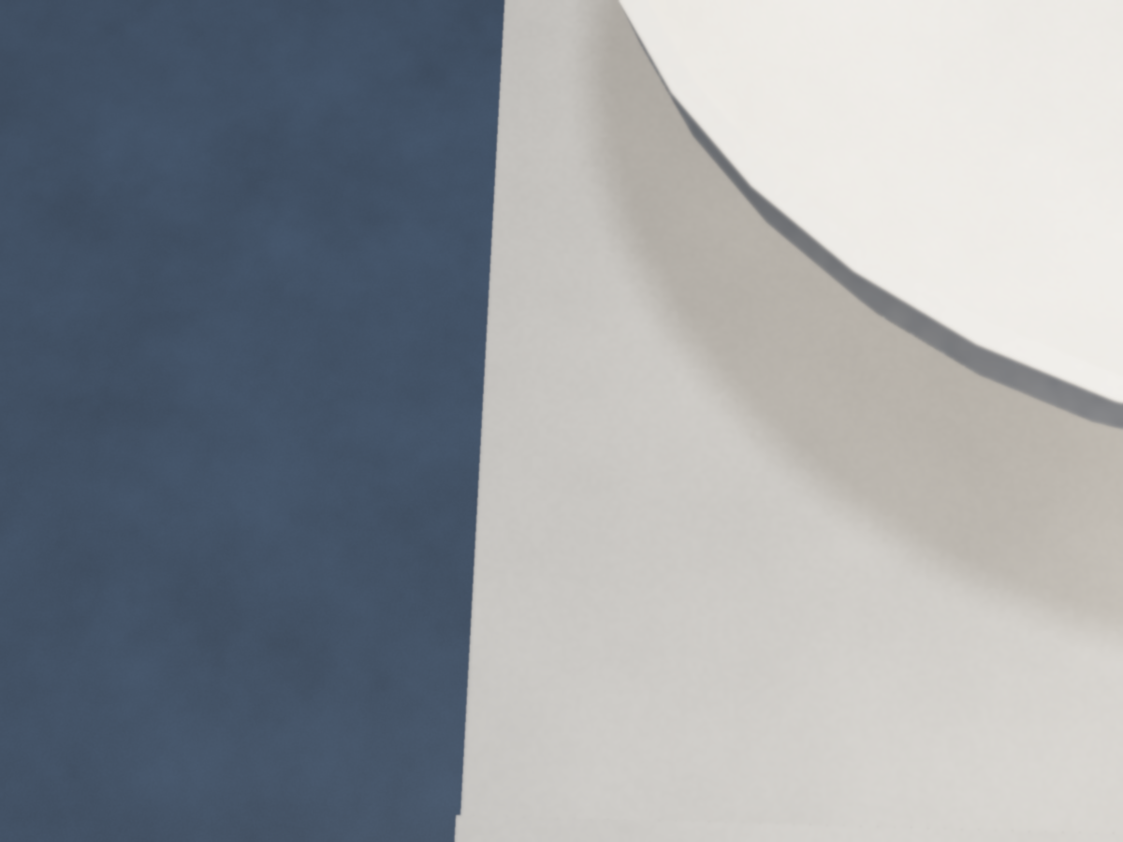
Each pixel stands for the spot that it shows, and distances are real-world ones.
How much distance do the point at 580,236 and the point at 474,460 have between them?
622 millimetres

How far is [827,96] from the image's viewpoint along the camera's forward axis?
26.7 centimetres

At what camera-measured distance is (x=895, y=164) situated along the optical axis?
26.6 centimetres

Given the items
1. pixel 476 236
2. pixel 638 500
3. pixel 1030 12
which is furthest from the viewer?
pixel 476 236

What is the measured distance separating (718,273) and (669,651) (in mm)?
54

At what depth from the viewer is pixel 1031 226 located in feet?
0.86

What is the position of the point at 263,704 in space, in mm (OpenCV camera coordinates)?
(-125, 119, 833)

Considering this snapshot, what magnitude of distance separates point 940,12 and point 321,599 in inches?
24.06

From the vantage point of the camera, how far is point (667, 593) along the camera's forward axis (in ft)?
0.80

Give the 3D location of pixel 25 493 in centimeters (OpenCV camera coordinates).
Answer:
(-23.6, 3.2, 88.0)

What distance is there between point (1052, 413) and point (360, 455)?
0.65m

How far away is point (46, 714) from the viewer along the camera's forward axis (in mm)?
831

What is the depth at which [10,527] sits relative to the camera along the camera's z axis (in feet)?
2.86

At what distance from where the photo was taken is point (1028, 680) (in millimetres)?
238

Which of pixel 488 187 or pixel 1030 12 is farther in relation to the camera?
pixel 488 187

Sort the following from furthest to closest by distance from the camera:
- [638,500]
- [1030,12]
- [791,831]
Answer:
1. [1030,12]
2. [638,500]
3. [791,831]

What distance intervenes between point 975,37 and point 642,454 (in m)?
0.08

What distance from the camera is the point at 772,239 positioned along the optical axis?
26.7cm

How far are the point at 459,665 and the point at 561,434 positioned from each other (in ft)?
1.96

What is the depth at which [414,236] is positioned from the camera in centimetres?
94.4

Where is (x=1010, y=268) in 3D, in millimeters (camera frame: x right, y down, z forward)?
(58, -20, 259)

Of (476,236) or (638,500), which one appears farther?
(476,236)
